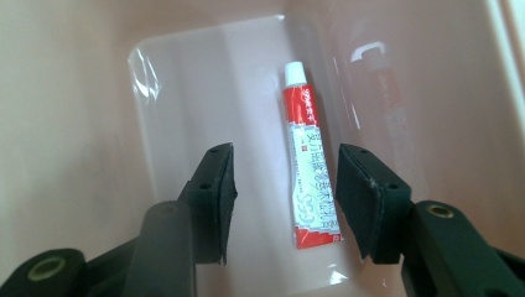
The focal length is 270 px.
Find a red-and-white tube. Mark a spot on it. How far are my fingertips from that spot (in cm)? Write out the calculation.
Where the fingertips would meet: pixel (283, 163), depth ≈ 11.2 cm
Red-and-white tube: pixel (312, 162), depth ≈ 18.2 cm
Forward = object depth − fingertip depth = 18.2 − 11.2 = 7.0 cm
Right of the fingertips ≈ 2.5 cm
Down from the fingertips ≈ 0.3 cm
Total distance = √(forward² + right² + down²) = √(7.0² + 2.5² + 0.3²) = 7.4 cm
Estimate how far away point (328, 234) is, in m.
0.184
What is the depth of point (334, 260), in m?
0.195
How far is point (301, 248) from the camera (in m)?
0.185
